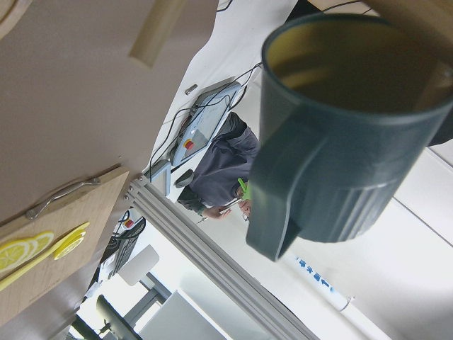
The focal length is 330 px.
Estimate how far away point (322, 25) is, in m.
0.15
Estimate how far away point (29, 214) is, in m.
0.43
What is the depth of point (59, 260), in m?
0.60
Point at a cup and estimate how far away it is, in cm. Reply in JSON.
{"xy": [369, 115], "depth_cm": 11.3}
